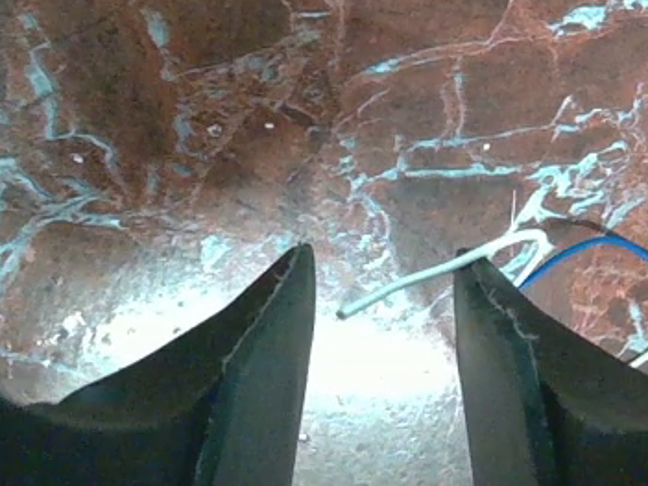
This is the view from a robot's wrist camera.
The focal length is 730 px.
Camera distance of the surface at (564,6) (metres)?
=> 0.177
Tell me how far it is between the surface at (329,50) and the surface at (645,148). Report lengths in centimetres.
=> 10.0
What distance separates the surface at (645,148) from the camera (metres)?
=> 0.200
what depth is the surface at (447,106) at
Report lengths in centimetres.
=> 17.7
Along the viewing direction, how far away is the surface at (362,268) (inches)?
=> 7.3
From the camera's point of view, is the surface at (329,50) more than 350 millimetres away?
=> No.
